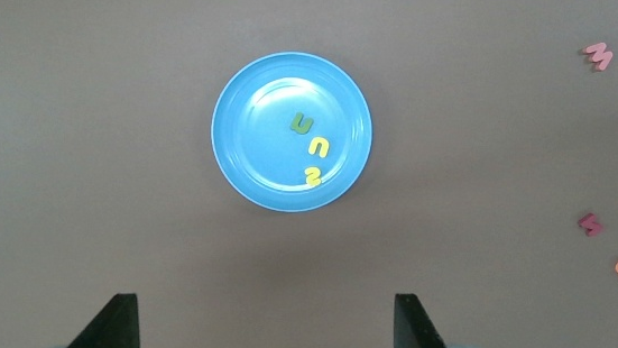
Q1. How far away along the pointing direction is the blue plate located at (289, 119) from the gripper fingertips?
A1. The blue plate: 15.6 inches.

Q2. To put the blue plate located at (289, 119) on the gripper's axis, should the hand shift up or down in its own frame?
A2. It's up.

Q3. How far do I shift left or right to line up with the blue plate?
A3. Estimate: 0.1 inches right.

